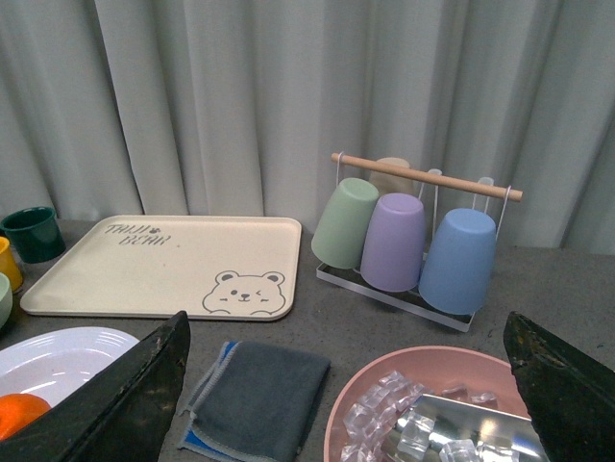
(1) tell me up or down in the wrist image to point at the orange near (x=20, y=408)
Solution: down
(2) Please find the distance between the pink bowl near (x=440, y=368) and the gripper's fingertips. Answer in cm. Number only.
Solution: 27.8
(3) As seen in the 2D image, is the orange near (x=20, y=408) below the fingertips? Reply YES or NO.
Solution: YES.
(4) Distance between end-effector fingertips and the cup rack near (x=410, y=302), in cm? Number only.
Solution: 44.3
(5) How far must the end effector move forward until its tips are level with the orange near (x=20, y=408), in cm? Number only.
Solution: 13.3
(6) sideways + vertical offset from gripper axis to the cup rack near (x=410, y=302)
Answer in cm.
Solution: 13.0 right, 26.8 down
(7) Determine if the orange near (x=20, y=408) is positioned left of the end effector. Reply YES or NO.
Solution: YES.
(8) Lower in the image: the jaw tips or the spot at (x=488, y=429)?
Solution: The spot at (x=488, y=429).
